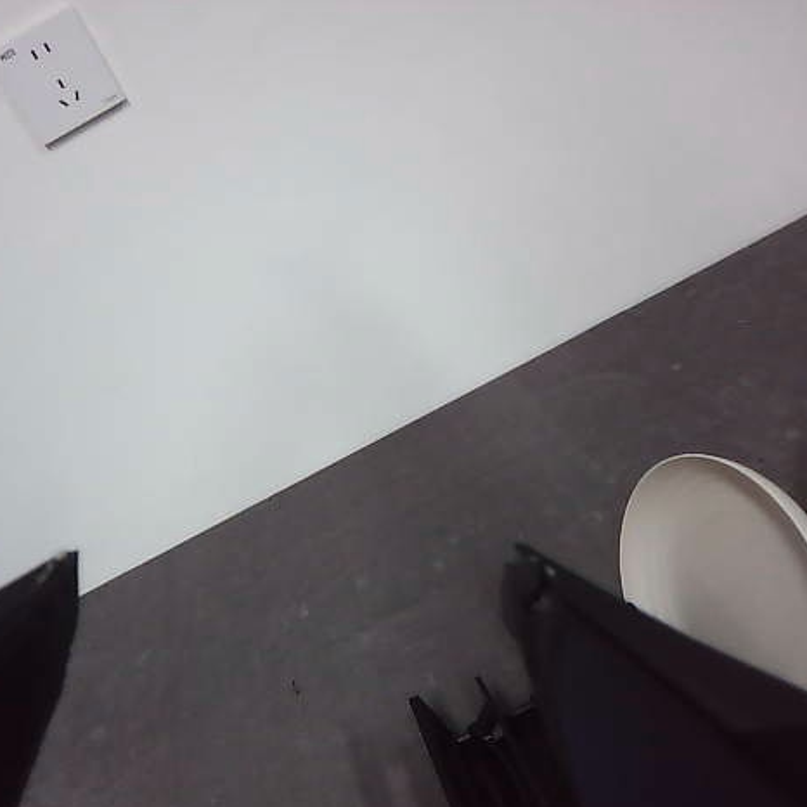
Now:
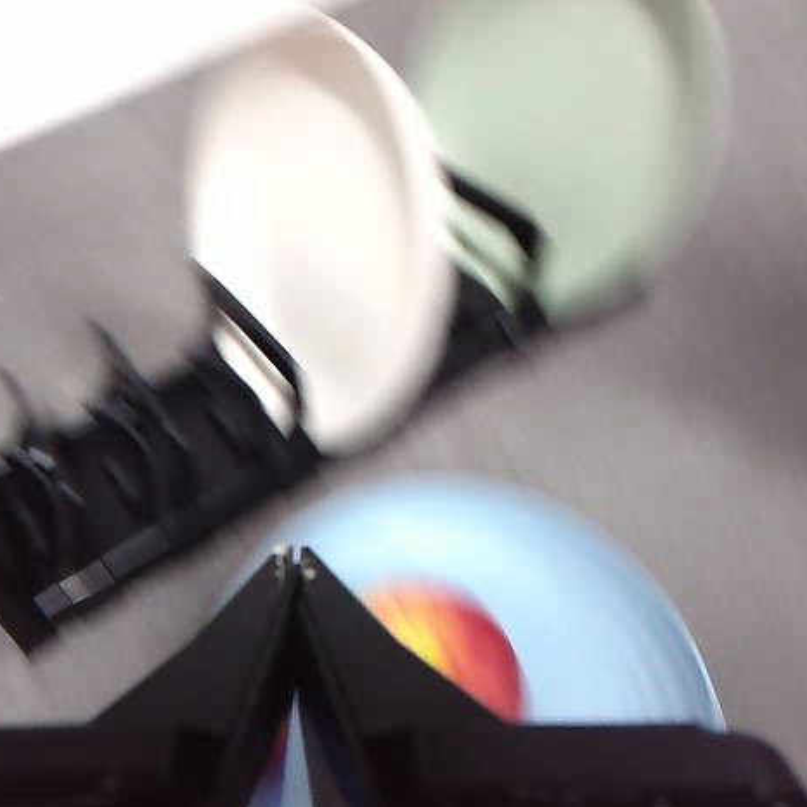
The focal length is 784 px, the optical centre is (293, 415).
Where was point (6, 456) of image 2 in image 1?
[473, 734]
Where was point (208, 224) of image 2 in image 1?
[628, 555]
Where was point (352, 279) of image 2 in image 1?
[769, 644]
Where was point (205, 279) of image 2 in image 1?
[629, 607]
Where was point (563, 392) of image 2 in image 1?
out of view
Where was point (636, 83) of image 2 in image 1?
out of view
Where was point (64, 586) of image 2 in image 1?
out of view
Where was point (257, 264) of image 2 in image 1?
[673, 592]
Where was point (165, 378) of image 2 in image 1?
hidden
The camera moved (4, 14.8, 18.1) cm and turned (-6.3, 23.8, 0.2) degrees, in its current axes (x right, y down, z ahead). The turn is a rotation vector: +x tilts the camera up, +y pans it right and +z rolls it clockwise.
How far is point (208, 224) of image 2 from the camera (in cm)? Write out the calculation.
In image 1: (628, 555)
Lens distortion: small
Corrected for the turn = (628, 555) rotated by (6.3, -23.8, -0.2) degrees = (282, 458)
Shift in y = 458 - 224 = 234 px
Pixels from centre = 458 - 415 = 43 px
Depth = (focal length * move down - pixels from centre * move ahead) / shift = (784 * 14.8 - 43 * 18.1) / 234 = (11603.2 - 778.3) / 234 = 10824.9 / 234 = 46.3 cm
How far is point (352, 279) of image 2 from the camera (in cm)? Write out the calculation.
In image 1: (769, 644)
Lens distortion: small
Corrected for the turn = (769, 644) rotated by (6.3, -23.8, -0.2) degrees = (390, 527)
Shift in y = 527 - 279 = 248 px
Pixels from centre = 527 - 415 = 112 px
Depth = (focal length * move down - pixels from centre * move ahead) / shift = (784 * 14.8 - 112 * 18.1) / 248 = (11603.2 - 2027.2) / 248 = 9576 / 248 = 38.6 cm
